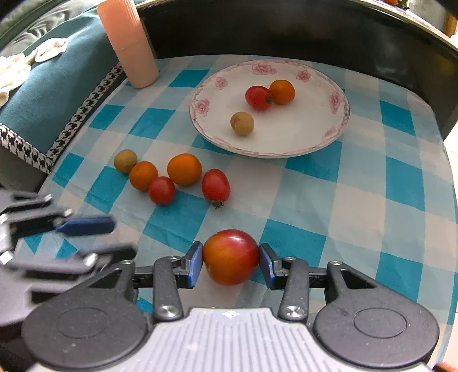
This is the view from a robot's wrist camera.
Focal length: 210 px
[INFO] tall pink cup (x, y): 129,43
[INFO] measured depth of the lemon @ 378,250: No lemon in view.
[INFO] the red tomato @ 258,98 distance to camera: 9 inches.
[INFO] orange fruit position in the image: 282,91
